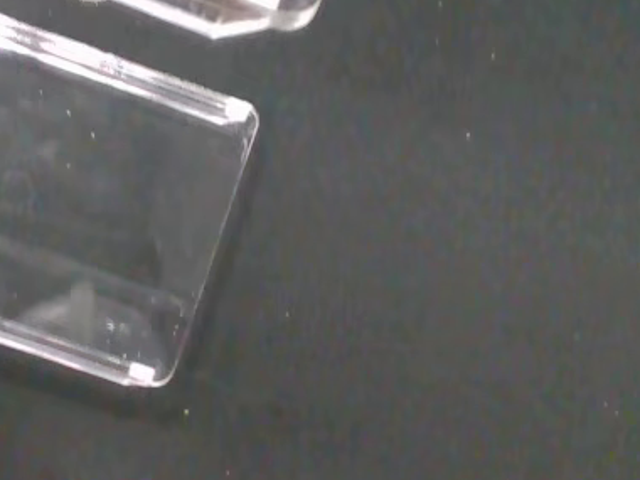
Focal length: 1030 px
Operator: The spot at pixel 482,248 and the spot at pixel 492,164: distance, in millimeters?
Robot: 31 millimeters
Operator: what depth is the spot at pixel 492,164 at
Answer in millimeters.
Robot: 346 millimeters
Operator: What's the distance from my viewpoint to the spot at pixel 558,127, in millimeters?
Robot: 357 millimeters
